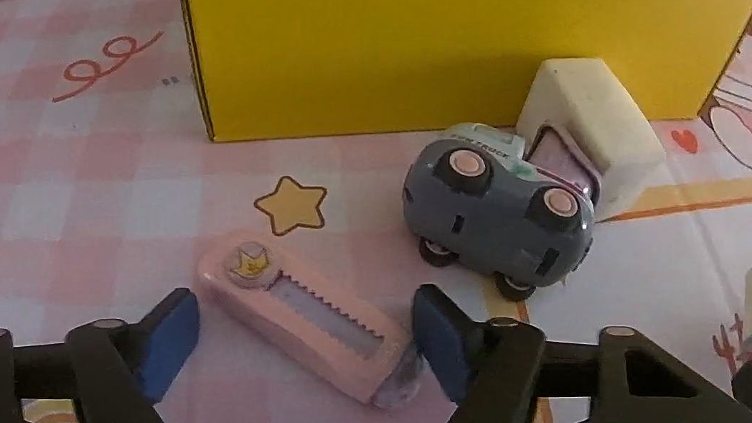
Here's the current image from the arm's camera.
If you stood in front of the camera looking at it, would the grey toy car be on your left? Yes
If you rotated this photo by 180 degrees, would the grey toy car be the higher of the two, compared with the cream block at <593, 125>? Yes
Suppose the image is cut down the middle and the two halves trade places. Would the cream block at <593, 125> then sit in the left-hand half? Yes
